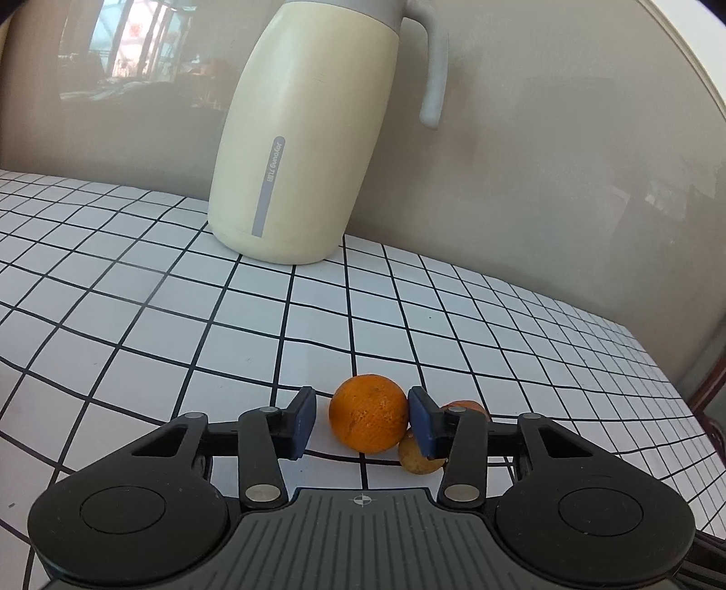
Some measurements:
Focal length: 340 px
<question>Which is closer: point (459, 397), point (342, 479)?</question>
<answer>The nearer one is point (342, 479).</answer>
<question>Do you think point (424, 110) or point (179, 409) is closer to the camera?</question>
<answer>That would be point (179, 409).</answer>
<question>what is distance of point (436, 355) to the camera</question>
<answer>Maybe 0.245 meters.</answer>
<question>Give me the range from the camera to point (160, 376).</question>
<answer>Roughly 0.150 meters from the viewpoint.</answer>
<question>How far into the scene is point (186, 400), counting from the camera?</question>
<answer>The camera is 0.146 meters from point (186, 400).</answer>
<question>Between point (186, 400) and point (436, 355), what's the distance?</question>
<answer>Somewhere around 0.172 meters.</answer>
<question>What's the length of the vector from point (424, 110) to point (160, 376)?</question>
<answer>~0.263 meters</answer>
